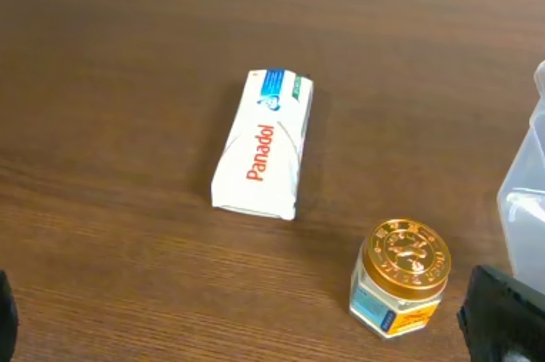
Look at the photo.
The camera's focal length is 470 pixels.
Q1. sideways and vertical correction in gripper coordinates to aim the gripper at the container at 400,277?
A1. The in-plane displacement from the gripper axis to the container at 400,277 amounts to 7.1 centimetres right and 7.8 centimetres down.

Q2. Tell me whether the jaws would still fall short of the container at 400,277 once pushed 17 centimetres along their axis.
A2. No

